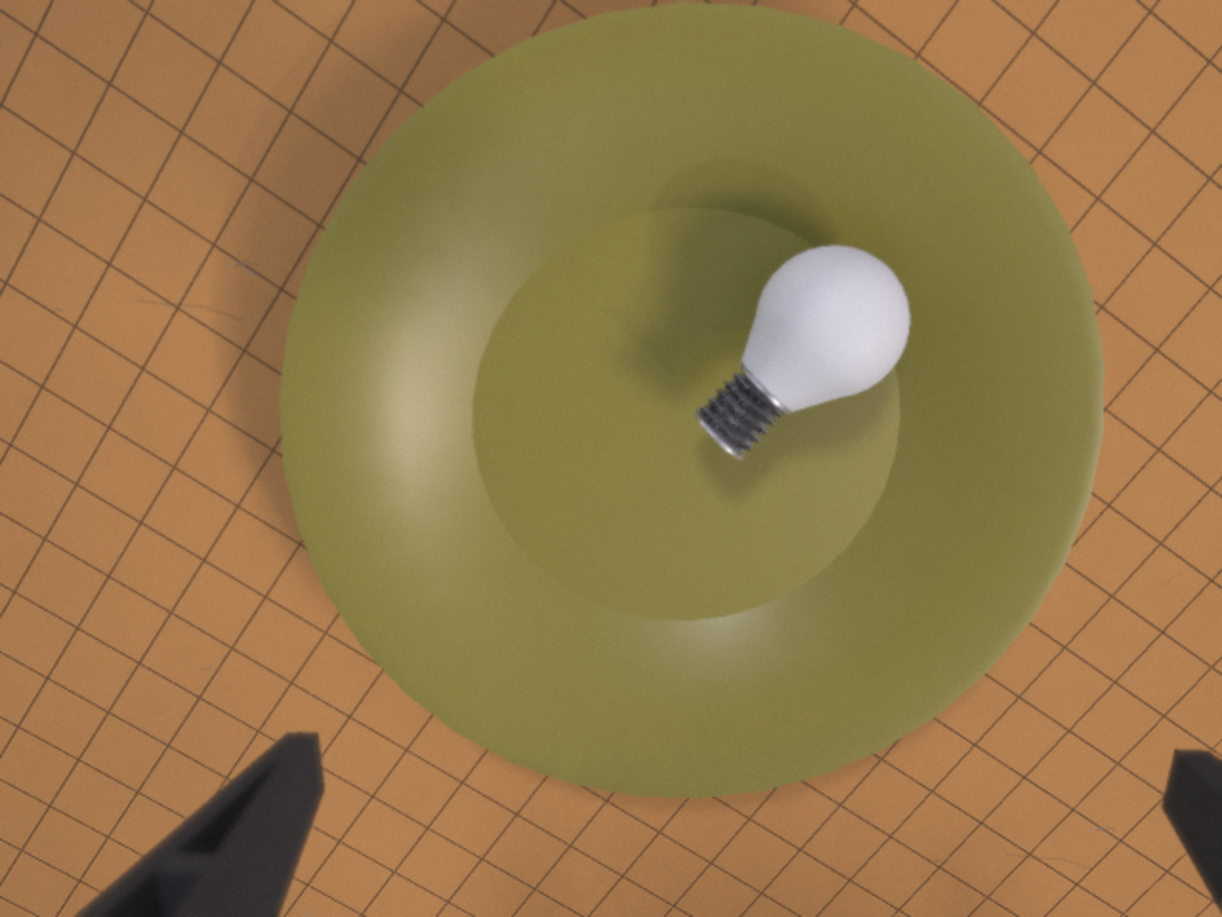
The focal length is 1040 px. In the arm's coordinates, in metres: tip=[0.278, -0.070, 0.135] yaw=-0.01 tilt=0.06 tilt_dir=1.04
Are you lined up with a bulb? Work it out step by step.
Bulb: at (810, 342)
Spot straight below the gripper: (678, 466)
Gap right in the picture ≈ 0.019 m
Gap up in the picture ≈ 0.028 m
Picture right, in the arm's axes = (cos(yaw), sin(yaw)) = (cos(-0.01), sin(-0.01)) = (1.000, -0.010)
Picture up, in the arm's axes = (-sin(yaw), cos(yaw)) = (0.010, 1.000)
Move = gap right × picture right + gap up × picture up = 0.019 × (1.000, -0.010) + 0.028 × (0.010, 1.000) = (0.019, 0.028) m
New position = tip + move = (0.278, -0.070) + (0.019, 0.028) = (0.297, -0.042) m
Length of the move = √(0.019² + 0.028²) = 0.034 m
Lined up (within 0.02 m)? 0.034 ≥ 0.02, so no
